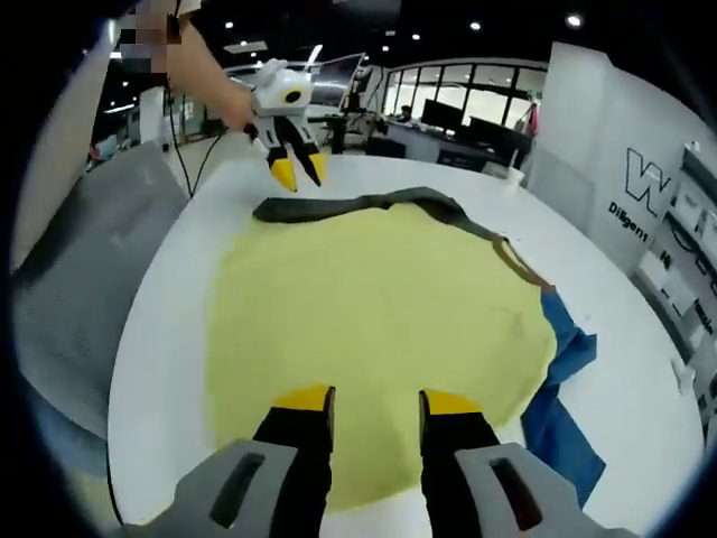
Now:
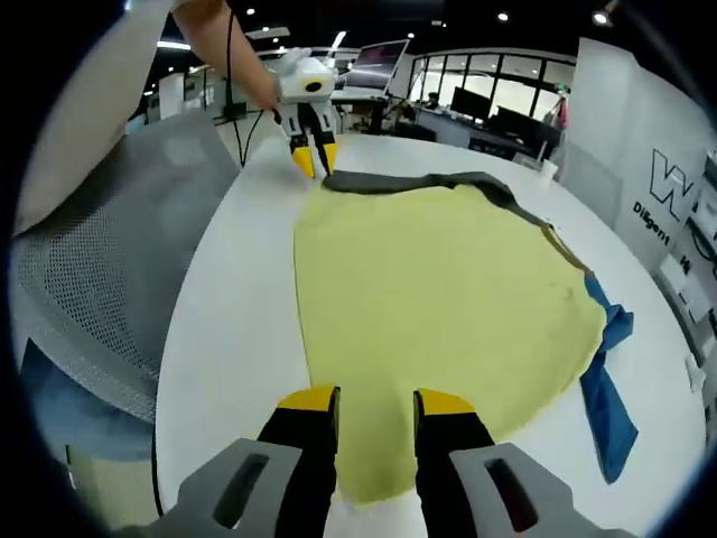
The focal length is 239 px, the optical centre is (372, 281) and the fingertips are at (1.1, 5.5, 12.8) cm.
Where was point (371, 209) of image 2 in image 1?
[310, 233]
